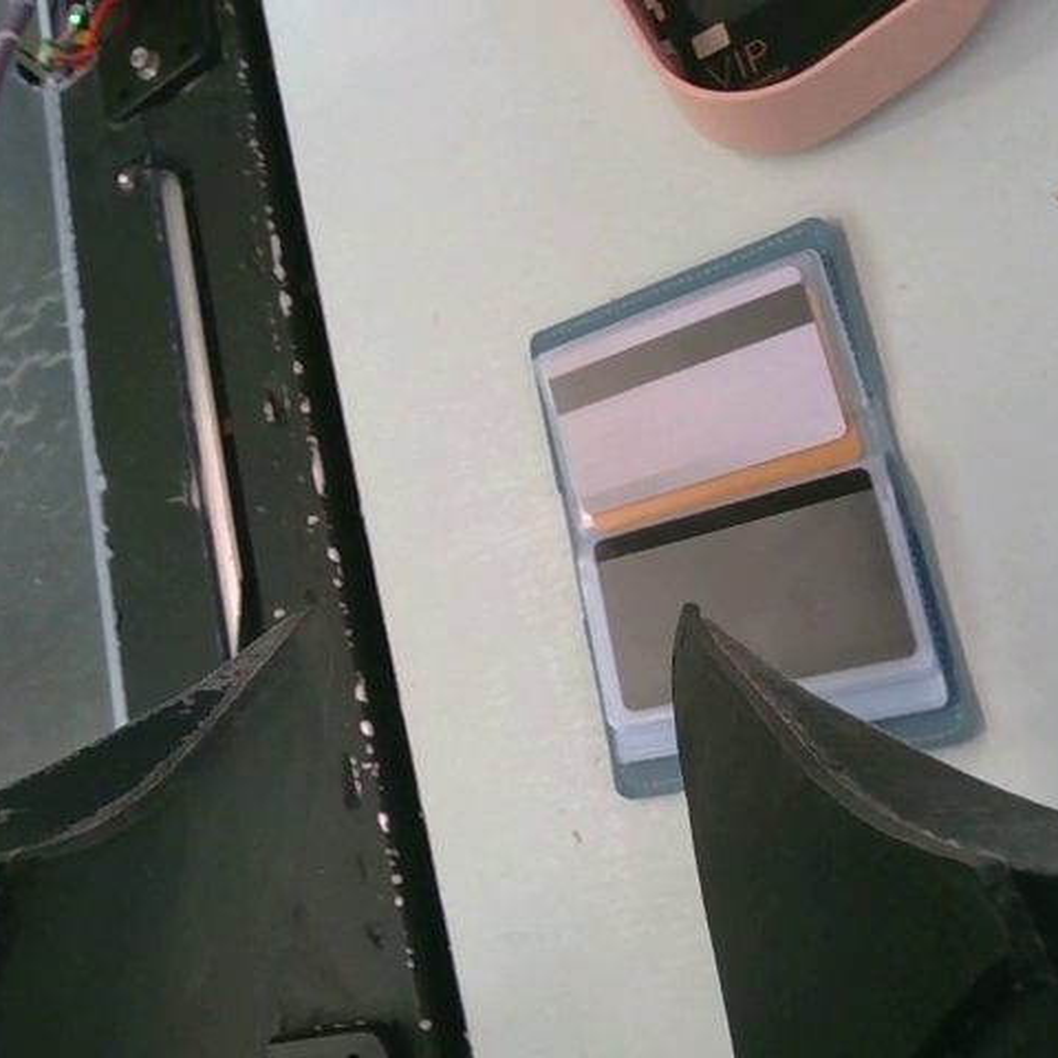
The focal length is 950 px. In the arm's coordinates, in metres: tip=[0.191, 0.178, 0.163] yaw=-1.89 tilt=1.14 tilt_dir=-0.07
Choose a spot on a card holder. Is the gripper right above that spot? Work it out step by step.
Card holder: at (737, 490)
Going straight down, the gripper lands at: (742, 671)
Error right in the image ≈ 0.002 m
Error up in the image ≈ 0.053 m
Image right, in the arm's axes = (cos(yaw), sin(yaw)) = (cos(-1.89), sin(-1.89)) = (-0.314, -0.949)
Image up, in the arm's axes = (-sin(yaw), cos(yaw)) = (0.949, -0.314)
Move = error right × image right + error up × image up = 0.002 × (-0.314, -0.949) + 0.053 × (0.949, -0.314) = (0.050, -0.019) m
New position = tip + move = (0.191, 0.178) + (0.050, -0.019) = (0.241, 0.159) m
Distance to move = √(0.050² + (-0.019)²) = 0.053 m
Lined up (within 0.02 m)? 0.053 ≥ 0.02, so no
